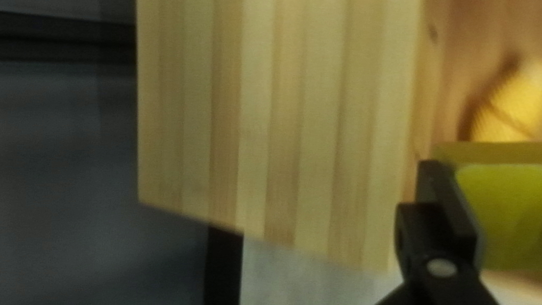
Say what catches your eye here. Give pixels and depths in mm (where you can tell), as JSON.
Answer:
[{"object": "yellow ridged toy", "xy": [515, 103], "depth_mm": 352}, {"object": "yellow block", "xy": [536, 215]}]

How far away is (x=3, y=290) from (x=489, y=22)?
1.508 feet

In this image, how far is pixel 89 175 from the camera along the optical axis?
552 millimetres

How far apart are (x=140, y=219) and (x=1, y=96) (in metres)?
0.182

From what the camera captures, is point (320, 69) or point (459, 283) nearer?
point (459, 283)

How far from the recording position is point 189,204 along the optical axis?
0.355m

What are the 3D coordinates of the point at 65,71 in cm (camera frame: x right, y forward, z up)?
(-18.5, 52.6, 7.2)

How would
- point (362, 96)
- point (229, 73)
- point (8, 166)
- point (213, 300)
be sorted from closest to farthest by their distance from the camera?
1. point (362, 96)
2. point (229, 73)
3. point (8, 166)
4. point (213, 300)

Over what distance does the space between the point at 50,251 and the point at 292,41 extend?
355mm

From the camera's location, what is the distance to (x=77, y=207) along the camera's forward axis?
1.798ft

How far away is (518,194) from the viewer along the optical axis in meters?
0.132

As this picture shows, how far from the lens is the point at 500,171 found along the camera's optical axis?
0.132 metres

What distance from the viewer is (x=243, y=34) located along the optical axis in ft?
1.021

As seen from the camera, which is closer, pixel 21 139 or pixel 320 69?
pixel 320 69

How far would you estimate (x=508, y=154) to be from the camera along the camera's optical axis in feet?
0.472

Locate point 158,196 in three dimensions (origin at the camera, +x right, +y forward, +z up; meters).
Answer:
(-0.073, 0.368, -0.029)

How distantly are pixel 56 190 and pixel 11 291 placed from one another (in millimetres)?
98

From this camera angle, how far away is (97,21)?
0.540m
